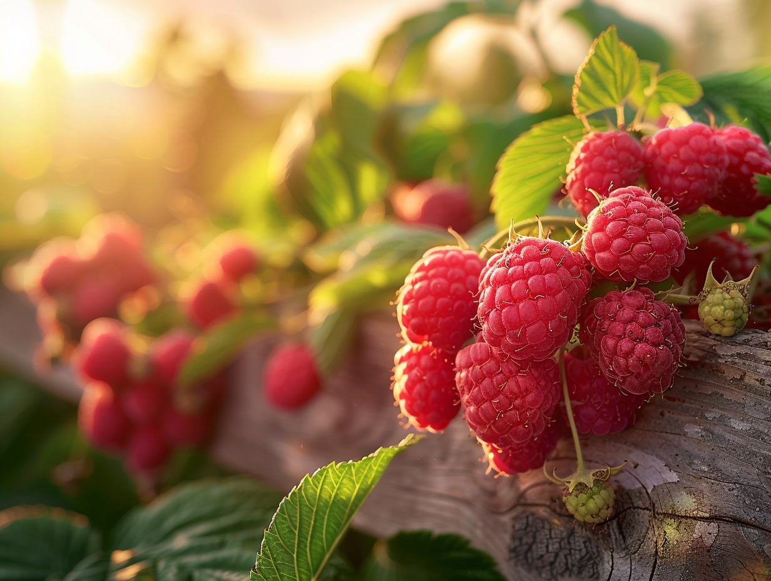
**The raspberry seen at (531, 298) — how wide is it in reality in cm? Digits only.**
2.2

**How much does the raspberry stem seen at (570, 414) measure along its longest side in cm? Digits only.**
2.5

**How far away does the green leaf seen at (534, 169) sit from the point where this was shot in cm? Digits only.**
20.0

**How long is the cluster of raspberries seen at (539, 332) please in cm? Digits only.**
6.1

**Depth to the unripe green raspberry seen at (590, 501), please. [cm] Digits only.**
17.4

